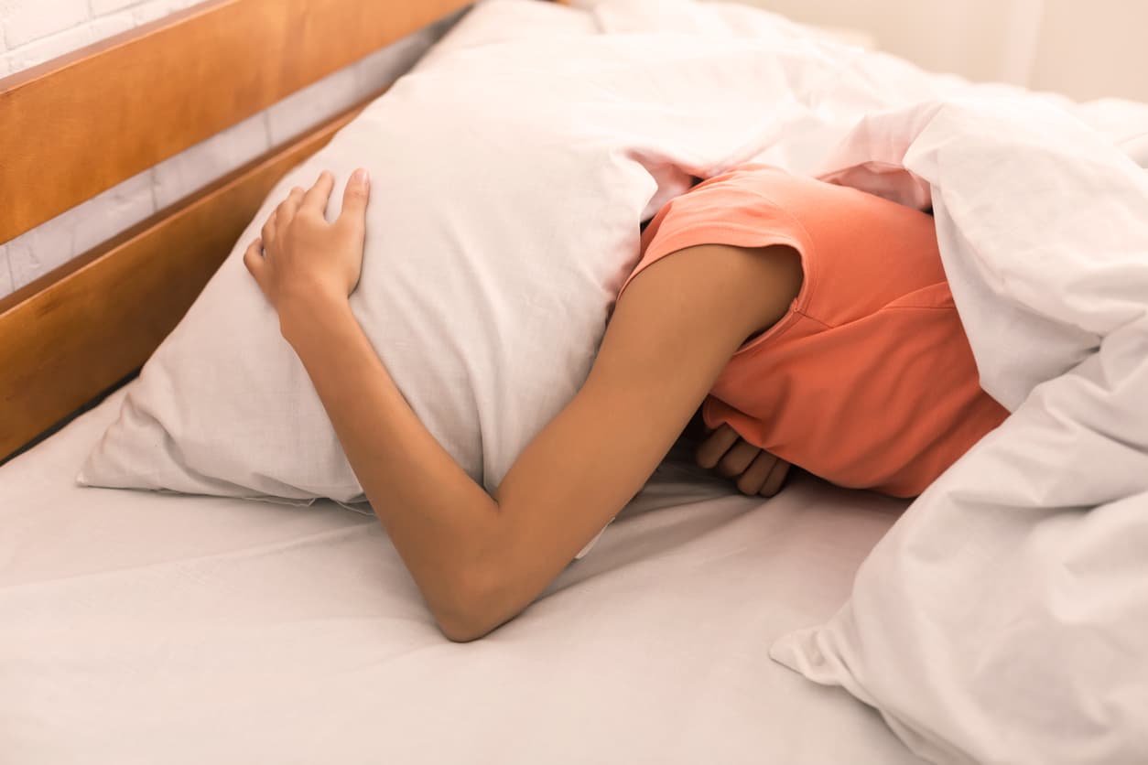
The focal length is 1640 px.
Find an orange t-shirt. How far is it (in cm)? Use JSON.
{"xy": [839, 333], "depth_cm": 119.0}
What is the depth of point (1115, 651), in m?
0.977
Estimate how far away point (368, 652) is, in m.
1.109
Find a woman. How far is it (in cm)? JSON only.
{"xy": [674, 343], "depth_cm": 113.1}
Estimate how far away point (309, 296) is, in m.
1.182
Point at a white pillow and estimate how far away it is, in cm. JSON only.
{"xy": [457, 258], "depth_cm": 118.8}
